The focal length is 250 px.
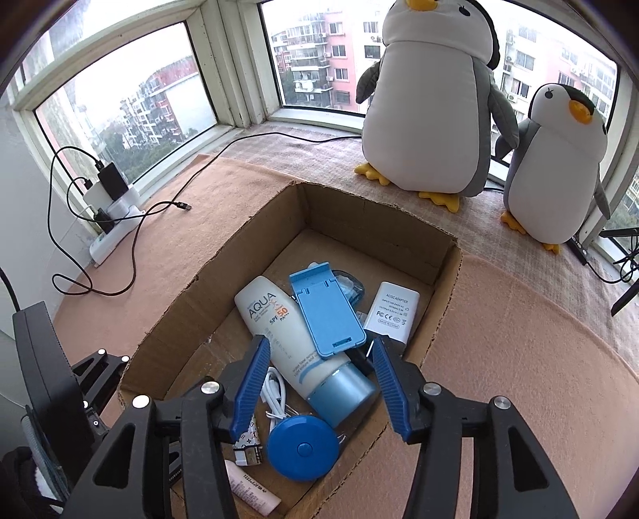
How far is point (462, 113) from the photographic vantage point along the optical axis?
18.4 centimetres

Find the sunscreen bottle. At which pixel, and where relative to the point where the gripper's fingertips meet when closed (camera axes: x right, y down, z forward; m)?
[280, 331], offset (-0.031, 0.004, 0.050)

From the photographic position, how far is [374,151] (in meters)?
0.281

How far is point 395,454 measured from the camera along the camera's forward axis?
0.145 meters

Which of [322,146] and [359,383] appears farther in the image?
[322,146]

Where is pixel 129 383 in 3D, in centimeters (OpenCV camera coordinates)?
(-15.6, 8.6, 14.1)

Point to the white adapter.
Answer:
(393, 311)

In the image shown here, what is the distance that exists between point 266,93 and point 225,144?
15.1cm

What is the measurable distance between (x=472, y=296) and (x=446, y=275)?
2.39 inches

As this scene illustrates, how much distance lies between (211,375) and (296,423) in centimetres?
9.5

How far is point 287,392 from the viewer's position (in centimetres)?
17.7

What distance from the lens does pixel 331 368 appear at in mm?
158

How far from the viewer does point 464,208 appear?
0.271 metres

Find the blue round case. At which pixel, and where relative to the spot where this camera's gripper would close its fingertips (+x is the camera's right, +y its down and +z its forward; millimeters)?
[302,447], offset (-13, 76, 5)

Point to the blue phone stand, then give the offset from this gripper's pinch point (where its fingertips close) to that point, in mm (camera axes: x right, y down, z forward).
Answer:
[328,311], offset (4, -11, 52)

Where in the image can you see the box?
[439, 288]

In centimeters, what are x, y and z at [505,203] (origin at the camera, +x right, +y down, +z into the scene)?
(24.5, -9.8, 24.8)

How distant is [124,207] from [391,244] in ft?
1.386

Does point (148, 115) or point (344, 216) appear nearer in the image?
point (344, 216)

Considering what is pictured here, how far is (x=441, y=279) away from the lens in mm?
187

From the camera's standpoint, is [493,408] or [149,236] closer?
[493,408]

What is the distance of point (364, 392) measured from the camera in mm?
148
